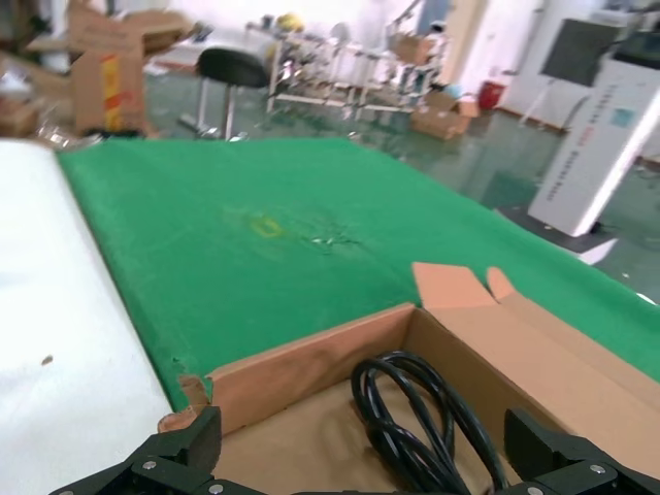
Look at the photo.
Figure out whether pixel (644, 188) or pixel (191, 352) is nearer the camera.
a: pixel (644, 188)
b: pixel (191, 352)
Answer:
b
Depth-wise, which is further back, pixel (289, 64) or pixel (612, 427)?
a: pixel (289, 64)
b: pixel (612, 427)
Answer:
a
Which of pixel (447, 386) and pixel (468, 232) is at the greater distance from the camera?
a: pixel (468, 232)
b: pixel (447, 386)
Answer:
a
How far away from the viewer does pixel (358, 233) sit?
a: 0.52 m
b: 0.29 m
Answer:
a
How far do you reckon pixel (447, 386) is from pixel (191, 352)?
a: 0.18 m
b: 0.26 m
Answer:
a
